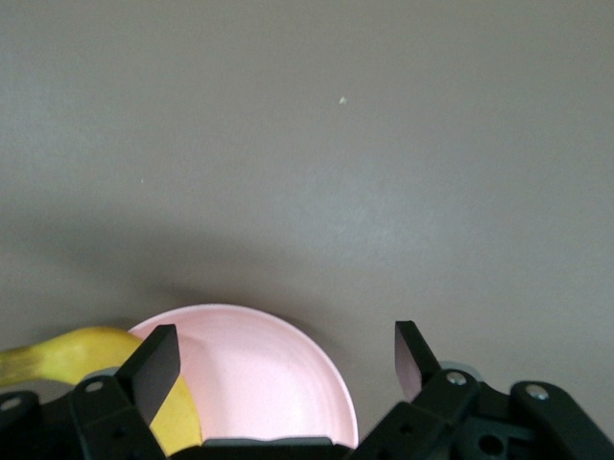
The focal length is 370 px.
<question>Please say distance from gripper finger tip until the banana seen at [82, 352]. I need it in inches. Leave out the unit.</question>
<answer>5.6</answer>
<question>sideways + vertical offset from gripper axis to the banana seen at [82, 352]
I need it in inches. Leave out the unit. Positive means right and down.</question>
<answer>[-5.0, 0.8]</answer>
